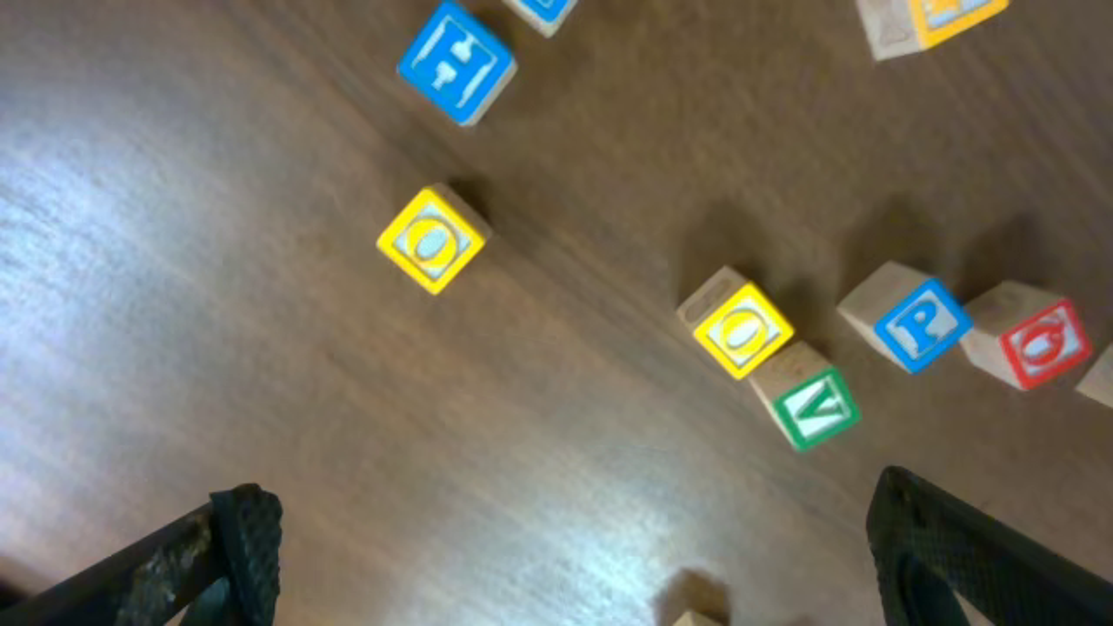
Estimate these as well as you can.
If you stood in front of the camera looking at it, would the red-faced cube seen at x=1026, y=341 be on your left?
yes
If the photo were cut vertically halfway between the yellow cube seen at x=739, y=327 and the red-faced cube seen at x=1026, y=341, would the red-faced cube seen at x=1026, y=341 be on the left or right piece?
right
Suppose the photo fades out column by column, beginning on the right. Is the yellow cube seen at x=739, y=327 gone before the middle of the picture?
yes
